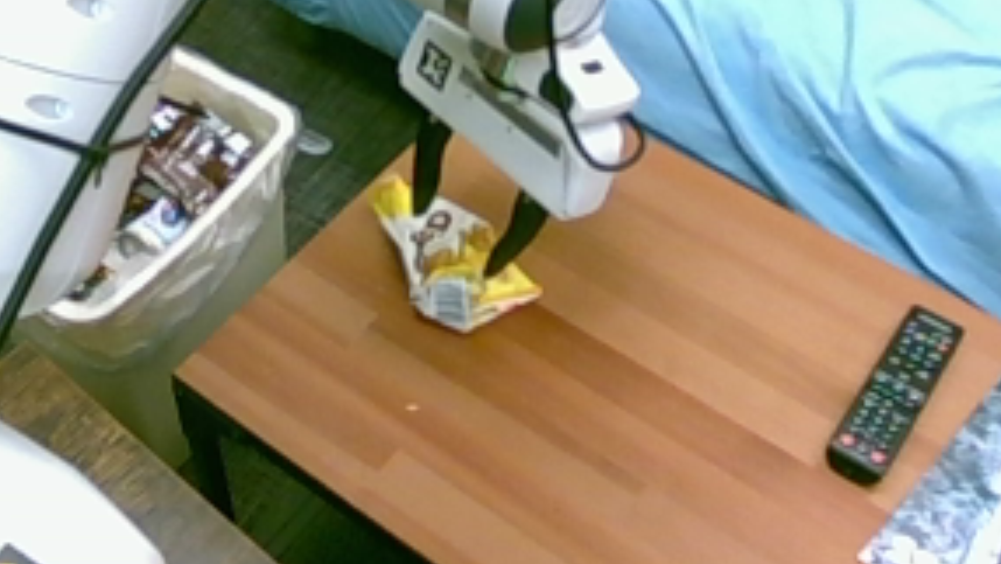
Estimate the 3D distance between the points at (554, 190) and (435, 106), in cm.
13.2
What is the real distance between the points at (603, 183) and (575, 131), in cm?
5.4
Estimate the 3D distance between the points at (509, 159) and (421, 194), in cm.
11.5
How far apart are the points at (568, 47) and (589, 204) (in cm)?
11.5
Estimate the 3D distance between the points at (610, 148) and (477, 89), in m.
0.117
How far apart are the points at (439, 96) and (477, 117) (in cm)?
4.3
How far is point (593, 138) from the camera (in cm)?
95.9
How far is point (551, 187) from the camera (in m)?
0.992
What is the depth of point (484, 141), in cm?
103.6
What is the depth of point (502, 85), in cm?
99.6
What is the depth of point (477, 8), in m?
0.865
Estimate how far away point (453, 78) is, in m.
1.051
